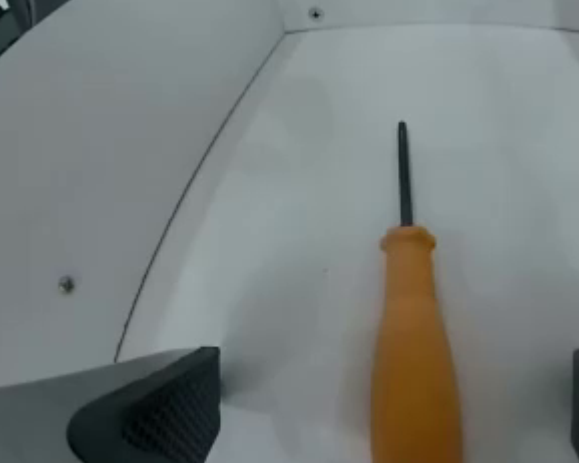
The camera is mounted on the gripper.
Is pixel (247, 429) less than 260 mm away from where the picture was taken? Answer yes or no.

Yes

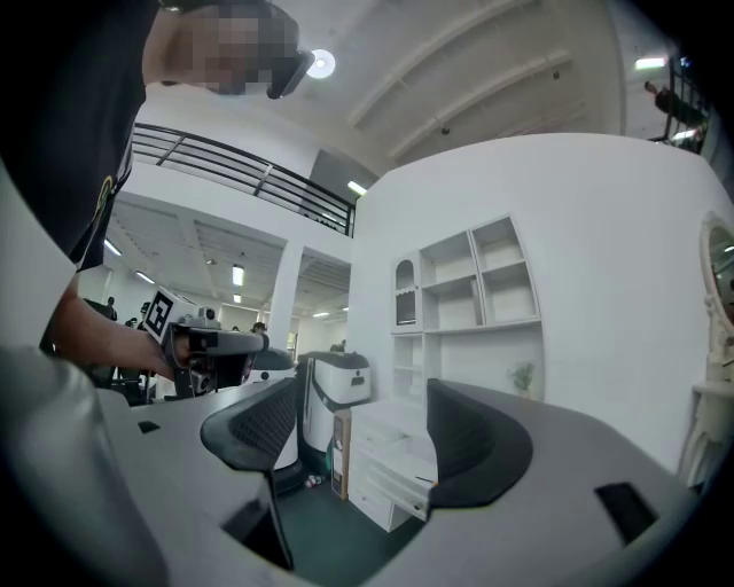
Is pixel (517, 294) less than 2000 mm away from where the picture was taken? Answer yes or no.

Yes

